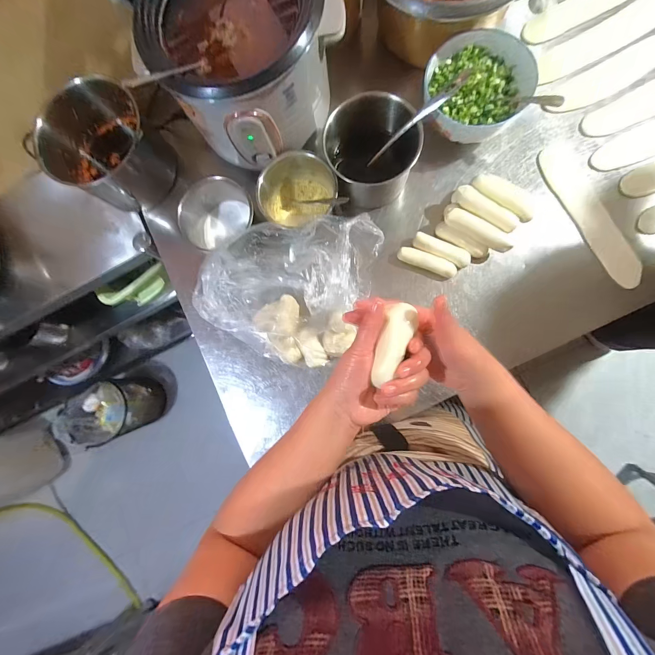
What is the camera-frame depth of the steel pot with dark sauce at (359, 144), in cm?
52.9
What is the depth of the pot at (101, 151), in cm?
57.1
